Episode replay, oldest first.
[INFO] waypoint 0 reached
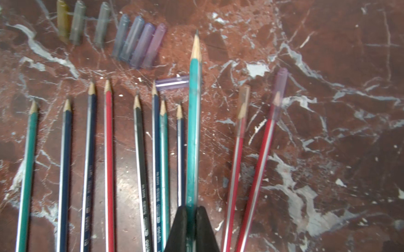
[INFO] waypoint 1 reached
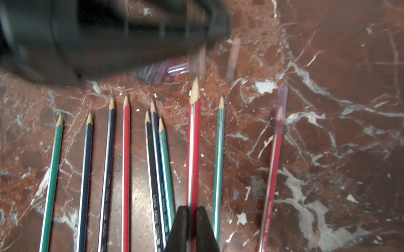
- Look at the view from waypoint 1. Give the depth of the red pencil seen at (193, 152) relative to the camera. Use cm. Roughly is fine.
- 9 centimetres.
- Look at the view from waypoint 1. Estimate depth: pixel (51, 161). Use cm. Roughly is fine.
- 17 centimetres.
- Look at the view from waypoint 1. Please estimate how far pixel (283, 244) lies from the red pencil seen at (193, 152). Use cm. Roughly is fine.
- 12 centimetres.
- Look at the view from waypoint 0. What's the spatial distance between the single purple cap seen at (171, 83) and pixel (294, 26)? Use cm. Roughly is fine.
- 13 centimetres.
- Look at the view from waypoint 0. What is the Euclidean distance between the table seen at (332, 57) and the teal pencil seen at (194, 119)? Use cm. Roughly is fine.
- 16 centimetres.
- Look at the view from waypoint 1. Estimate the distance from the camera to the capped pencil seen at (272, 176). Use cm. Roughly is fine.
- 15 centimetres.
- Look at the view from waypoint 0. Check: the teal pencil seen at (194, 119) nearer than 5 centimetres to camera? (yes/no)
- No.
